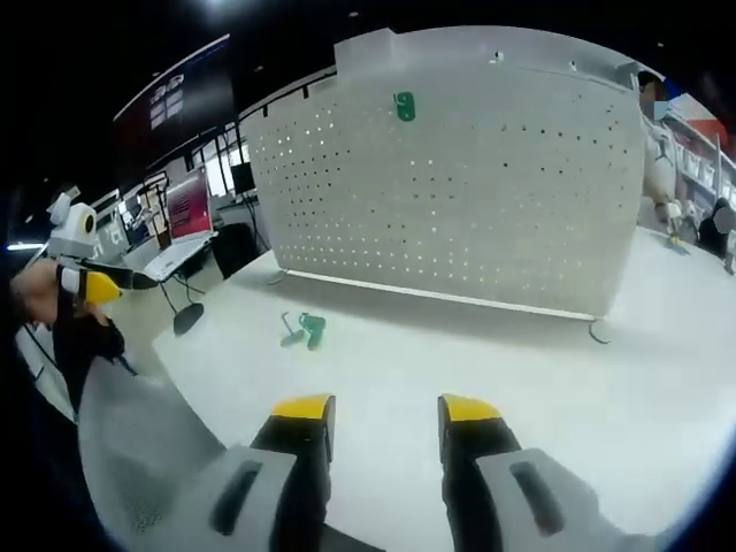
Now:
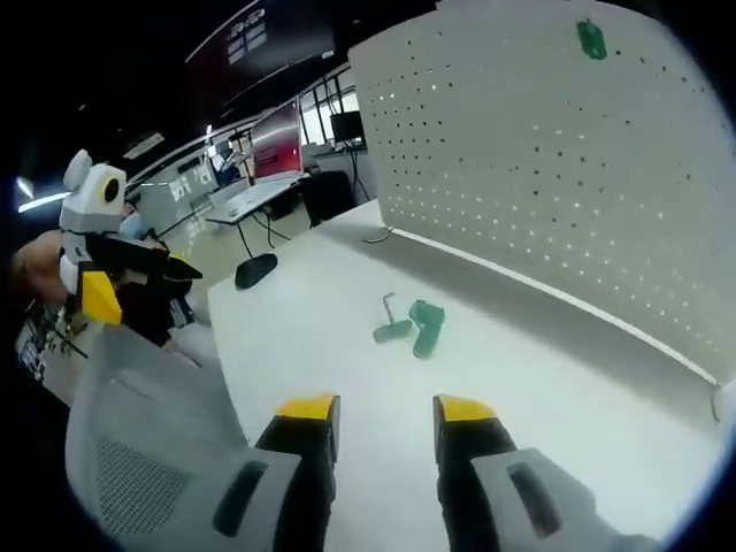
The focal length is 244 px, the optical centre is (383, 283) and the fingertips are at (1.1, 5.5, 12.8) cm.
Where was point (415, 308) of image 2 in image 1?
[304, 319]
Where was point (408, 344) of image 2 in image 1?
[304, 344]
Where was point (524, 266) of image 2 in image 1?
[389, 279]
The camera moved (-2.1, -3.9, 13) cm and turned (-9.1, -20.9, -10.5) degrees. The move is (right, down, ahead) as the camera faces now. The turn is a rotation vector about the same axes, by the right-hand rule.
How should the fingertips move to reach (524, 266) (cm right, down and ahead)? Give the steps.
Match in image 1: (389, 279)
Lens distortion: too large to triangulate
Depth by eye ~ 28.6 cm
Right of the camera ~ 18.9 cm
Down from the camera ~ -2.3 cm
Offset = (right, down, depth) - fingertips = (18.9, -2.3, 28.6) - (1.1, 5.5, 12.8) = (17.8, -7.8, 15.8) cm
Would the fingertips close on that exact spot? no
